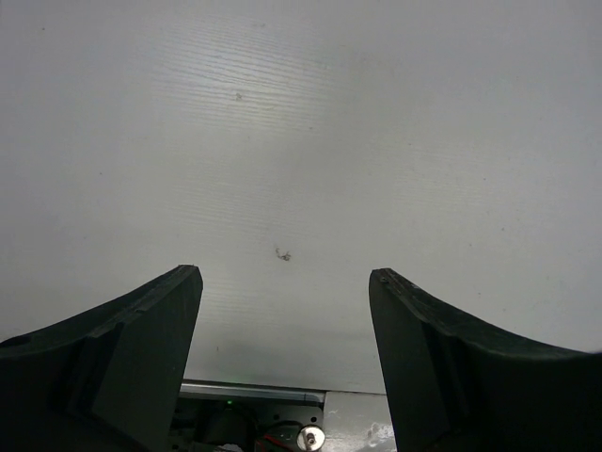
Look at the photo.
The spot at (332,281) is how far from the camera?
I'd estimate 377 millimeters.
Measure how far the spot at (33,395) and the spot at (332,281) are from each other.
Best guess: 331 millimeters.
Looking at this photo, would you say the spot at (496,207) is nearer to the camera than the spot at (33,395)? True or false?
false
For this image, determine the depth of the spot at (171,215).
357 millimeters, roughly.
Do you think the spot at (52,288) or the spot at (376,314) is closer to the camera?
It's the spot at (376,314).
